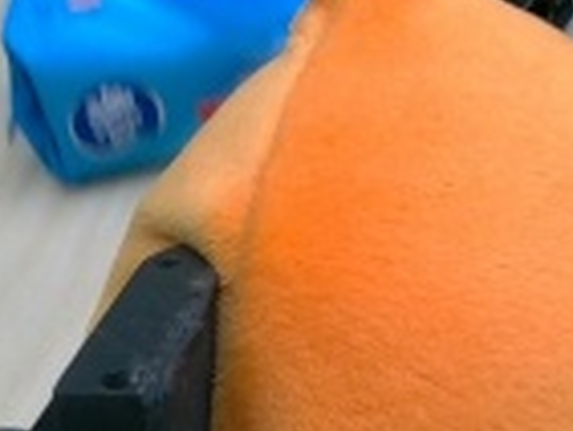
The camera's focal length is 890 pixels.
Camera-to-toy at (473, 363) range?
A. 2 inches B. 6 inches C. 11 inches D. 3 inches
D. 3 inches
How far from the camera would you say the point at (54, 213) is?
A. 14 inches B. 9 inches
A. 14 inches
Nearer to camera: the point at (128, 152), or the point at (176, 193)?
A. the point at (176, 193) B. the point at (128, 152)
A. the point at (176, 193)
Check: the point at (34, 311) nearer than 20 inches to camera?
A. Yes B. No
A. Yes
